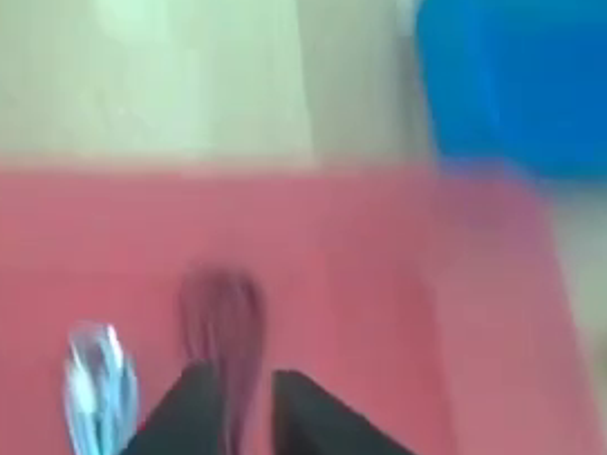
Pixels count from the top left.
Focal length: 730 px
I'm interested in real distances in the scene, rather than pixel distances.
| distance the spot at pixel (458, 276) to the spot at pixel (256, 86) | 0.118 metres |
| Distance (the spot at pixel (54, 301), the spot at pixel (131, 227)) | 0.045 metres |
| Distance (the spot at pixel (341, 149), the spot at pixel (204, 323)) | 0.104 metres |
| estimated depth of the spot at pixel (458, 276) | 0.301 metres |
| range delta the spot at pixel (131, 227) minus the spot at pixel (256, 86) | -0.083 metres |
